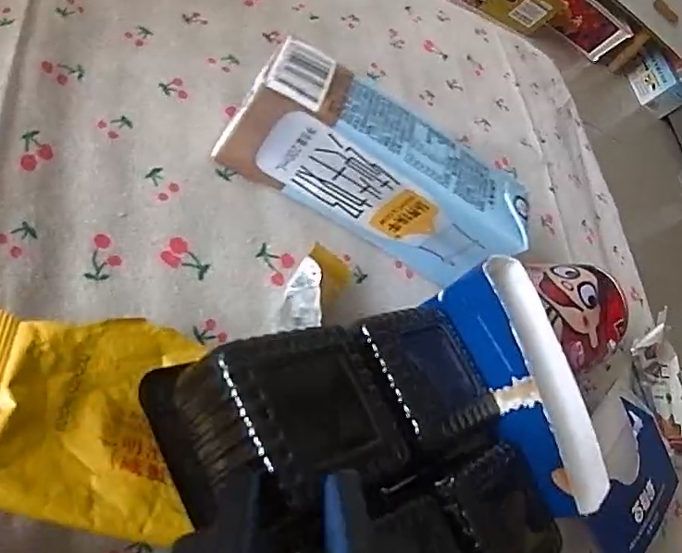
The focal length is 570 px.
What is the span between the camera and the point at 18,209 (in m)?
0.164

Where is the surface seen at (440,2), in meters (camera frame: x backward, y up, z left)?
(-0.362, 0.192, -0.071)

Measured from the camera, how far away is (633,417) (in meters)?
0.275

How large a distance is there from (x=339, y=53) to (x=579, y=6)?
51.80 inches

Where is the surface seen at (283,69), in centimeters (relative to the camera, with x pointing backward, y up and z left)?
(-18.4, 7.1, 1.8)

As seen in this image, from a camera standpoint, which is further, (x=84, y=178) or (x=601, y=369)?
(x=601, y=369)

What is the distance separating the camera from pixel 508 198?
22.1cm

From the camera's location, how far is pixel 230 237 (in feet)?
0.679

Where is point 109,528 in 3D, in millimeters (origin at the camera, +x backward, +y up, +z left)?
(-123, -62, 57)

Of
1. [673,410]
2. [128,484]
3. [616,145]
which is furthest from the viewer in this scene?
[616,145]

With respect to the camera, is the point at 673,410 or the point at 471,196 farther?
the point at 673,410

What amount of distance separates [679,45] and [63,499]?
1745 millimetres

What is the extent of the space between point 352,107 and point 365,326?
3.17 inches

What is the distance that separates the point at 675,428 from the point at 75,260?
0.362m

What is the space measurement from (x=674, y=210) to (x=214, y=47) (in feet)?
4.836

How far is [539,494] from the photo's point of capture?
0.167m

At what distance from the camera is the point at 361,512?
0.313 feet

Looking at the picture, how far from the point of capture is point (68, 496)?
122 millimetres

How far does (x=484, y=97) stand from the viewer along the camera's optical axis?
339 millimetres

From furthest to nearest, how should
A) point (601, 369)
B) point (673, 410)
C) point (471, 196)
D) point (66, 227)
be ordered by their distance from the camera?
point (673, 410), point (601, 369), point (471, 196), point (66, 227)

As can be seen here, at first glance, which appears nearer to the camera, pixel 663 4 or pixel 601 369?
pixel 601 369

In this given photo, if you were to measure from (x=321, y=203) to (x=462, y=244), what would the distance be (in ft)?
0.189

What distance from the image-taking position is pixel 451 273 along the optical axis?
0.785ft
